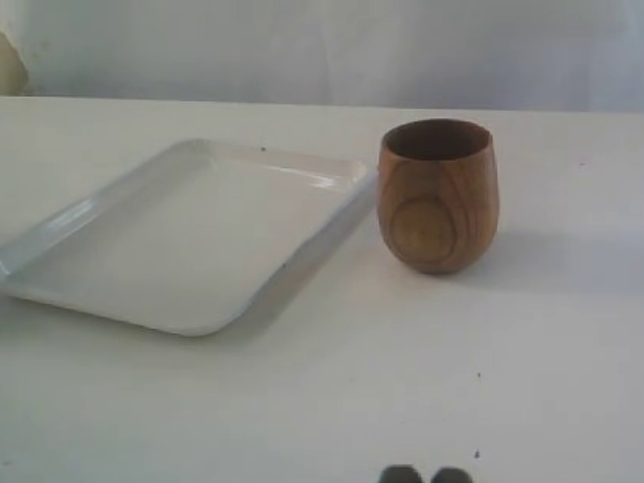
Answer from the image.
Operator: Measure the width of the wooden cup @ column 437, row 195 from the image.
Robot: The wooden cup @ column 437, row 195 is approximately 7.1 cm in width.
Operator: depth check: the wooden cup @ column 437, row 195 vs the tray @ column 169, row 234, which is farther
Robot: Of the wooden cup @ column 437, row 195 and the tray @ column 169, row 234, the more remote from the camera is the tray.
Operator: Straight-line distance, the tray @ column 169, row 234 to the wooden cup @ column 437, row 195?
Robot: The 3D distance between the tray @ column 169, row 234 and the wooden cup @ column 437, row 195 comes to 21.0 cm.
